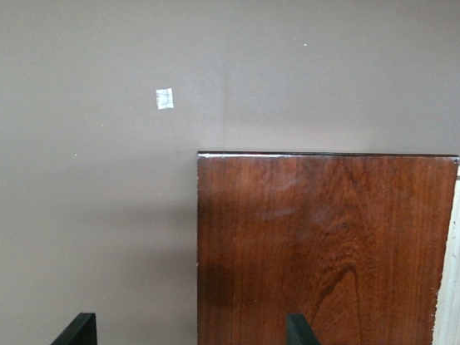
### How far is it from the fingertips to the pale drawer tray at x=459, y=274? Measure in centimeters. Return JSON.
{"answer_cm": 44.2}

